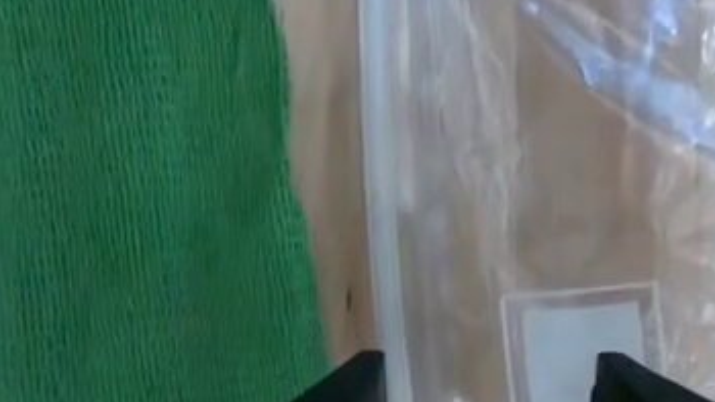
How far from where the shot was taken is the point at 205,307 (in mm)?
118

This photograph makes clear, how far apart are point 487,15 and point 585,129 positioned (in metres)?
0.029

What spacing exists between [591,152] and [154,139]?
8.0 cm

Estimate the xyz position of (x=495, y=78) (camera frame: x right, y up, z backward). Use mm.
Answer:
(26, 23, -126)

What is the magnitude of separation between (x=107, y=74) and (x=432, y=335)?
2.87 inches

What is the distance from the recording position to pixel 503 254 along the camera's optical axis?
0.403 feet

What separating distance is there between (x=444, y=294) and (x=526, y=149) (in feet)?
0.104

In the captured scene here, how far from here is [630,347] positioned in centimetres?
12.3

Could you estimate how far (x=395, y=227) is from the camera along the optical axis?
12.2 centimetres

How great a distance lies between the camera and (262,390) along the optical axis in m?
0.118

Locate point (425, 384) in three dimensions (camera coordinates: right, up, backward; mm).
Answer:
(13, -34, -120)

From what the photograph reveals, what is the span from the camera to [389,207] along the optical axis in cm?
12.2

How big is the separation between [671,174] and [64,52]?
0.372 ft

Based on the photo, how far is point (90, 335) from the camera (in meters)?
0.116

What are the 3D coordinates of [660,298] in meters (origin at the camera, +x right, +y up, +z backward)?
(0.060, -0.019, -0.124)

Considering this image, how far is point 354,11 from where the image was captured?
125 millimetres

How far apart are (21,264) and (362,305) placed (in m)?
0.058

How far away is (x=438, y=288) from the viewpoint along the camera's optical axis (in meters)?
0.122
